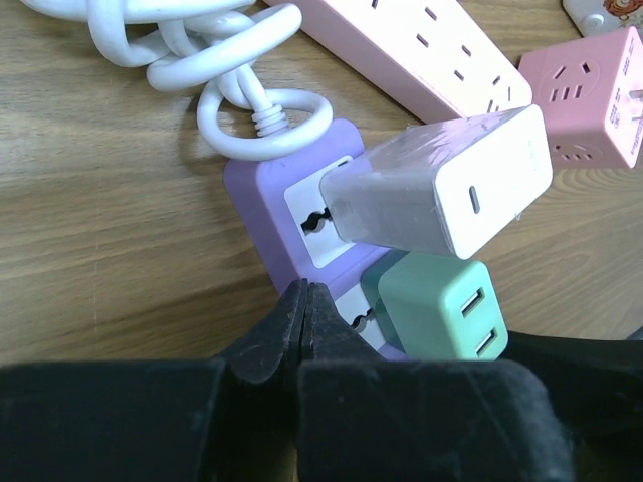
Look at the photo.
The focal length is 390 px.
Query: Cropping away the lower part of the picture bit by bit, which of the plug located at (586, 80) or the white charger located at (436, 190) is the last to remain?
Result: The plug.
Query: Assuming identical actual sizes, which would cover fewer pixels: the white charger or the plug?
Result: The plug.
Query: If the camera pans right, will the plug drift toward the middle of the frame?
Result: Yes.
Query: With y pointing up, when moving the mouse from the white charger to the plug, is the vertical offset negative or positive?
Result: Positive.
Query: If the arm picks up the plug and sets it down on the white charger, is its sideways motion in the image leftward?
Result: Yes.
